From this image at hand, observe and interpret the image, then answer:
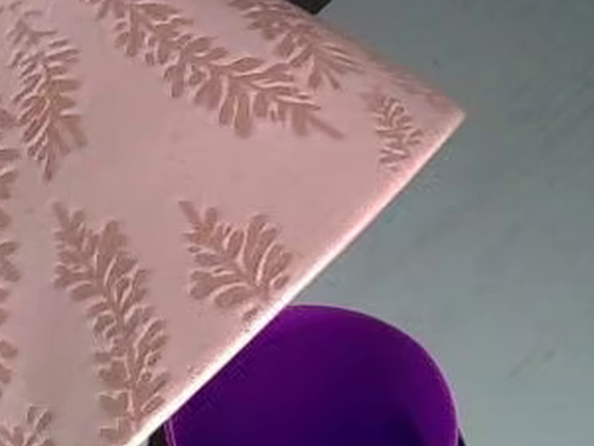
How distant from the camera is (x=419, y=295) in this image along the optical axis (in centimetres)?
67.6

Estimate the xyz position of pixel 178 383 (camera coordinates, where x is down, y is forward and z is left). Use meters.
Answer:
(0.020, 0.099, 0.015)

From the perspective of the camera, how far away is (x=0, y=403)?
10.2 centimetres

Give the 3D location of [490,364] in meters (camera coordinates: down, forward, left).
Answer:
(0.118, 0.677, -0.162)

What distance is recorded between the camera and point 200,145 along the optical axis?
10.8 cm

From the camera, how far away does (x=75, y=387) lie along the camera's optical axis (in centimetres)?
10.0

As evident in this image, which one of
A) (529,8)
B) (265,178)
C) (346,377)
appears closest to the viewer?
(265,178)

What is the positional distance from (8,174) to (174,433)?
0.062m

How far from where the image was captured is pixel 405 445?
0.159 metres

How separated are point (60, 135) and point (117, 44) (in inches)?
0.68

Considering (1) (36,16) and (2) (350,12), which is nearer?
(1) (36,16)

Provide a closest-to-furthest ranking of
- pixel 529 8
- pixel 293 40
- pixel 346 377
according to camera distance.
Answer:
pixel 293 40, pixel 346 377, pixel 529 8

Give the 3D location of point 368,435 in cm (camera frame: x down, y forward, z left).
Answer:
(4.3, 16.4, -1.4)

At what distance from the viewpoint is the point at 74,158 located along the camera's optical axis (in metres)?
0.107

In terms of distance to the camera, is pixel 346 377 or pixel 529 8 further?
pixel 529 8

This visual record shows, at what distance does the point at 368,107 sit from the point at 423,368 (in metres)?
0.057

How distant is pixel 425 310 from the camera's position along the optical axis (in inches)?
26.63

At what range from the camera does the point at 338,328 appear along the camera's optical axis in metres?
0.161

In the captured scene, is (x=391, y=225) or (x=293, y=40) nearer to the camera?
(x=293, y=40)

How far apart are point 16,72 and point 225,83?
0.102 feet

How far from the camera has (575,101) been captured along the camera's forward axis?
67.5 cm

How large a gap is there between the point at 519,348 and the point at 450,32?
0.276m

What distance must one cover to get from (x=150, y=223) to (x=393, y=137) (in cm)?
3.9
